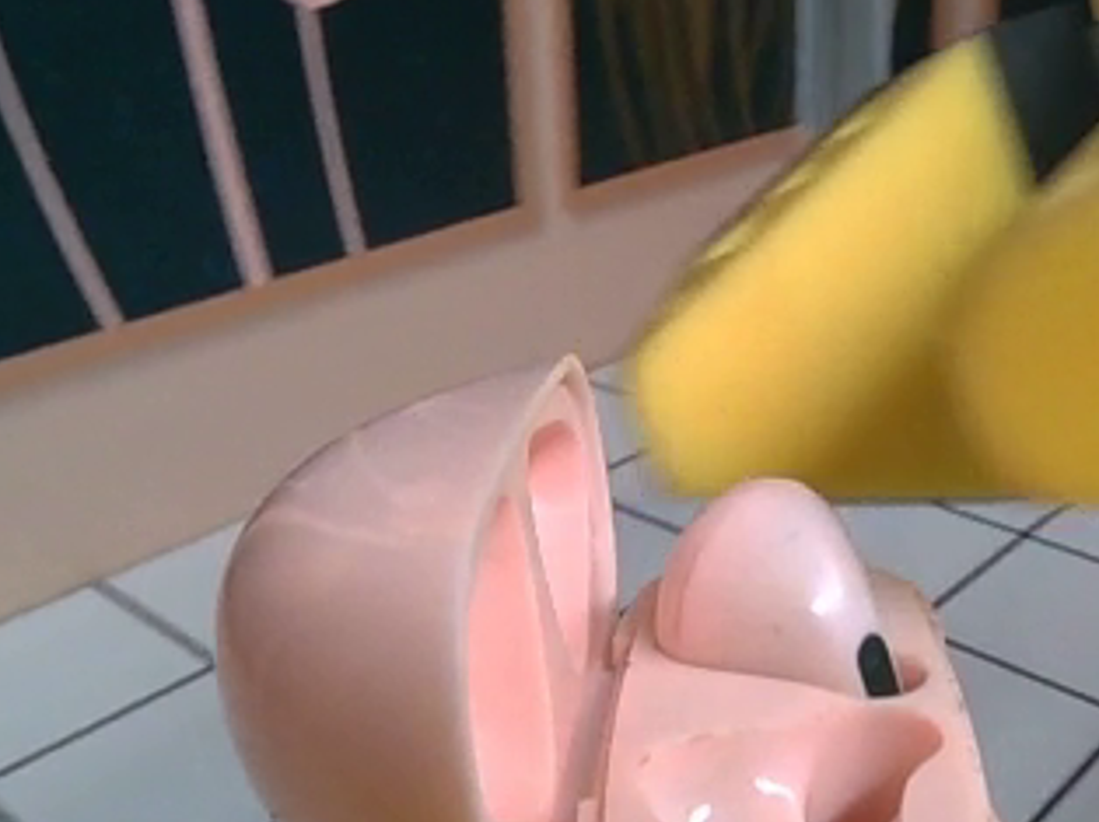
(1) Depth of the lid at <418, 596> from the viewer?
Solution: 6.2 cm
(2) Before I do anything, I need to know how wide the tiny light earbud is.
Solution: 1.2 cm
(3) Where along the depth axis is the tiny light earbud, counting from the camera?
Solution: 8.0 cm
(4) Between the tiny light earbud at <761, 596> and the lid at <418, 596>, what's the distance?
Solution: 2.4 cm
